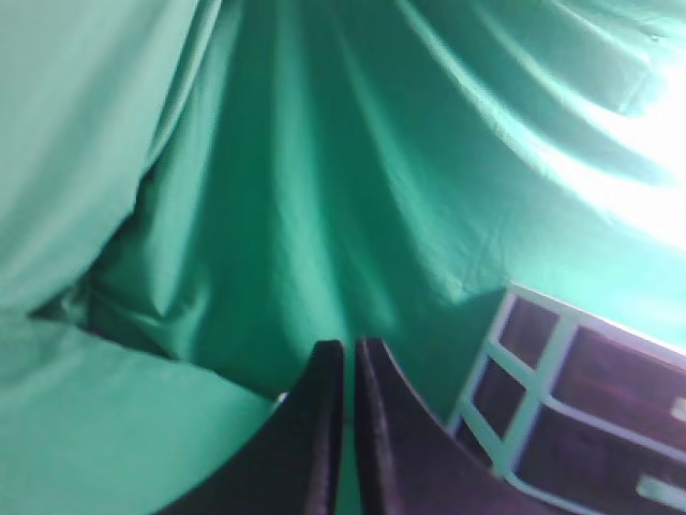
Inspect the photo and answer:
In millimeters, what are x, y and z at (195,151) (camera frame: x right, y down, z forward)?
(-207, -124, 743)

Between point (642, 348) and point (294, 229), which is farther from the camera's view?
point (294, 229)

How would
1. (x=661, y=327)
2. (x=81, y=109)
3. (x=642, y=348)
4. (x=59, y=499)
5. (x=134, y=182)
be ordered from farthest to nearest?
(x=661, y=327)
(x=134, y=182)
(x=81, y=109)
(x=642, y=348)
(x=59, y=499)

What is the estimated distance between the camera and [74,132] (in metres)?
0.63

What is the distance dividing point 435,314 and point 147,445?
413 mm

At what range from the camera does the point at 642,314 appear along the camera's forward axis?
791 mm

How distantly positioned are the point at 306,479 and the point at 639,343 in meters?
0.58

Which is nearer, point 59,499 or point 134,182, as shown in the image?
point 59,499

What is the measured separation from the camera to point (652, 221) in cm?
77.4

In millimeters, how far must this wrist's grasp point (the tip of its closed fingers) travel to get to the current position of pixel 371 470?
43

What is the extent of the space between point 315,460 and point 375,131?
697 millimetres

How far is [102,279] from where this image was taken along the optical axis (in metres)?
0.77

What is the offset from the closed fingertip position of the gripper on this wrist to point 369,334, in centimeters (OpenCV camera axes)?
(3.6, 10.5, 64.6)

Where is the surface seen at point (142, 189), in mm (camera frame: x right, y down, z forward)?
(-281, -71, 742)

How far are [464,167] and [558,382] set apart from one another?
1.067ft

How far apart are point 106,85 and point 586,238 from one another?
26.61 inches

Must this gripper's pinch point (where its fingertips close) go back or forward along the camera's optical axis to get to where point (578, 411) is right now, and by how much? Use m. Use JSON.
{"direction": "forward", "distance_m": 0.431}

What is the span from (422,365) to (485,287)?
146mm

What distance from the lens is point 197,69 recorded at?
2.384 feet

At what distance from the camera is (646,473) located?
0.56 meters

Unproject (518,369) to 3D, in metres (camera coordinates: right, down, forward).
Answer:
(0.212, 0.156, 0.640)

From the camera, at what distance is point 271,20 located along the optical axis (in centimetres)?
73.1

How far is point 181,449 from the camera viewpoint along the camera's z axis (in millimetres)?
566

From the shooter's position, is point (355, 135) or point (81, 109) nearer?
point (81, 109)

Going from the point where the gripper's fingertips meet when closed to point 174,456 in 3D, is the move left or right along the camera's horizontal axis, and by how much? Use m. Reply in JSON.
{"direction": "left", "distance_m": 0.176}

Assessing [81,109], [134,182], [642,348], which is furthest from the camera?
[134,182]

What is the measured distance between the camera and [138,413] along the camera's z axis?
0.60 meters
